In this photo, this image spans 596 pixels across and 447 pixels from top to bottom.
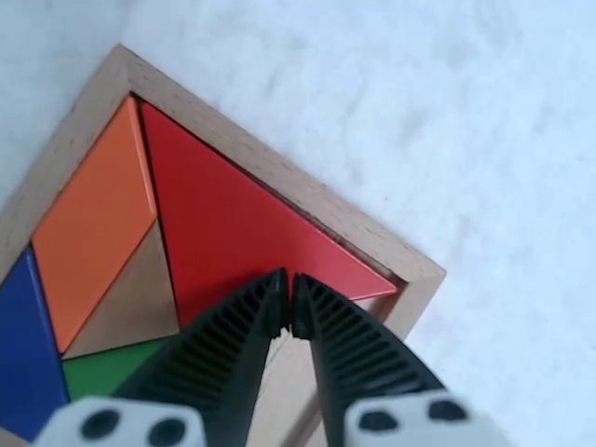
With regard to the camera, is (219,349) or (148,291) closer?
(219,349)

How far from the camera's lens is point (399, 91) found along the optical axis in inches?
5.62

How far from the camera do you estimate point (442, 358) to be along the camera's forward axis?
15.2cm

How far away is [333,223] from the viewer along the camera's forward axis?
0.444 feet

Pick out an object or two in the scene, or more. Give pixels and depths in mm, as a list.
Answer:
- bare wooden triangle (129, 299): 130 mm
- red triangle (243, 233): 133 mm

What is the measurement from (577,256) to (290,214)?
0.111 metres

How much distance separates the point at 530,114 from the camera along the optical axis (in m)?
0.151

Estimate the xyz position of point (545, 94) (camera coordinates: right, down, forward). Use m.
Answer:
(0.086, -0.047, 0.152)

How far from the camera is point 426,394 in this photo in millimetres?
79

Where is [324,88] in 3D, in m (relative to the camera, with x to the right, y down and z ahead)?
(0.006, -0.044, 0.138)

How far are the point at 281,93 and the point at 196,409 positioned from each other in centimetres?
9.7

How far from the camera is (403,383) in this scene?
8.5 centimetres

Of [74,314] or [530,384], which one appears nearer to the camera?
[74,314]

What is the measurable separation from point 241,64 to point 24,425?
5.11 inches

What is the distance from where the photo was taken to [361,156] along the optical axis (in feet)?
0.466

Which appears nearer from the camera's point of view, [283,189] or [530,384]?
[283,189]

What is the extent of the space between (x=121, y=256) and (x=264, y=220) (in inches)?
1.75

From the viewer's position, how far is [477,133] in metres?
0.148
